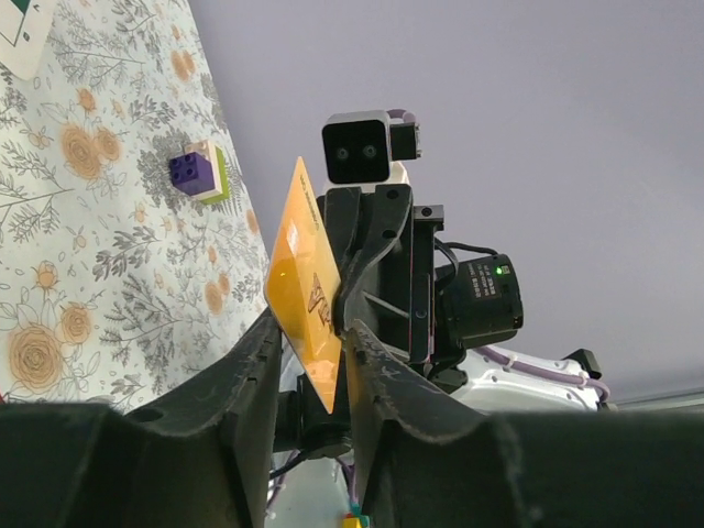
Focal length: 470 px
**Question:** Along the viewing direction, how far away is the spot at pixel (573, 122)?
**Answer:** around 69.4 cm

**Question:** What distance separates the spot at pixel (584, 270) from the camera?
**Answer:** around 74.7 cm

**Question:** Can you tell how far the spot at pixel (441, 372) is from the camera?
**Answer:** around 38.7 cm

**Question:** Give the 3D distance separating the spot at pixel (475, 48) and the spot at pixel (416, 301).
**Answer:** around 54.9 cm

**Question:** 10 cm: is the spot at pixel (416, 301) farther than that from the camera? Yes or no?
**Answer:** yes

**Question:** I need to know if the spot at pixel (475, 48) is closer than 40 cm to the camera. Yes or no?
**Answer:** no

